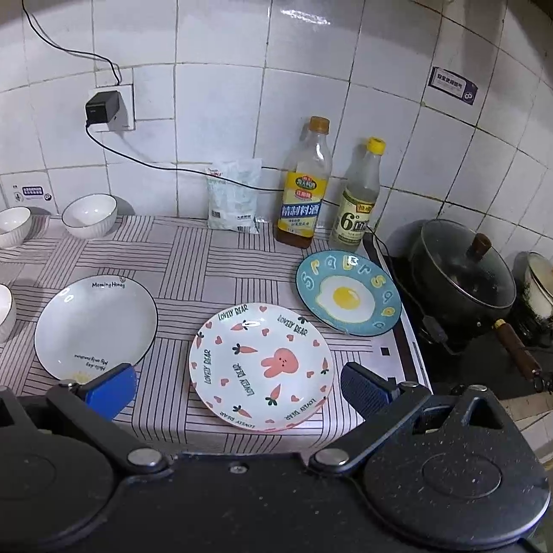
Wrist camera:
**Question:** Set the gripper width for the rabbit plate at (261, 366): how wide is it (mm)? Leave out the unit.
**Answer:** 206

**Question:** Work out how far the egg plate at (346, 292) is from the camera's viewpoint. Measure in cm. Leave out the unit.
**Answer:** 57

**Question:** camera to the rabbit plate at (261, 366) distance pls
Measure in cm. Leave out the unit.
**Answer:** 45

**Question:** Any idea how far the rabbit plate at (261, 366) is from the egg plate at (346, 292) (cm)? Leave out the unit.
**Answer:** 23

